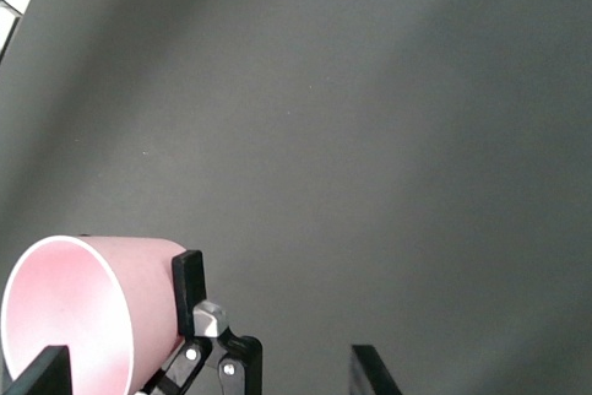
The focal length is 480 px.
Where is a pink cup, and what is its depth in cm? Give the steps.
Location: (97, 296)
Edge pixels: (2, 330), (178, 336)
Size in the image = √((178 - 2)² + (336 - 330)²) = 176 px
Actual size ≈ 8.1 cm
Distance = focal length × actual size / size in the image = 480 × 8.1 / 176 = 22.1 cm
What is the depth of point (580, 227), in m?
0.569
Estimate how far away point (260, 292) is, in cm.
69.6
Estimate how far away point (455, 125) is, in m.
0.564
